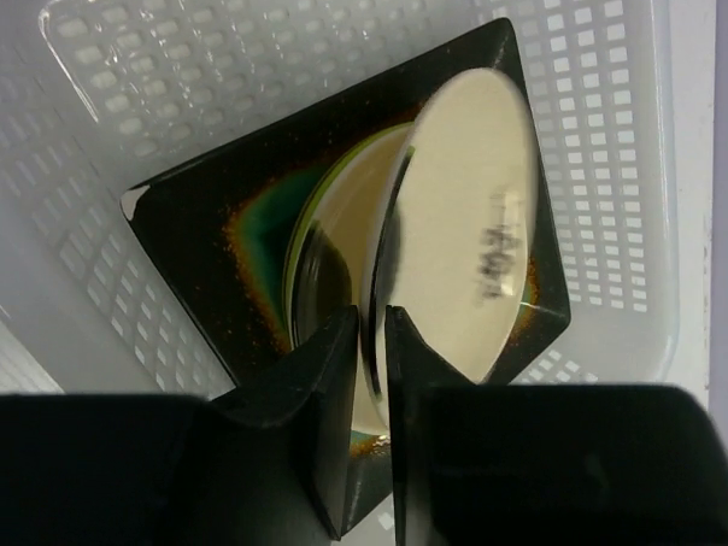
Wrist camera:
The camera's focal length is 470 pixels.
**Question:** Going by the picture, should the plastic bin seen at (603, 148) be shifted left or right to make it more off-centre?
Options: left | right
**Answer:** right

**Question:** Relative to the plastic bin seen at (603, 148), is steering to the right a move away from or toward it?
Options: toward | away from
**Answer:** toward

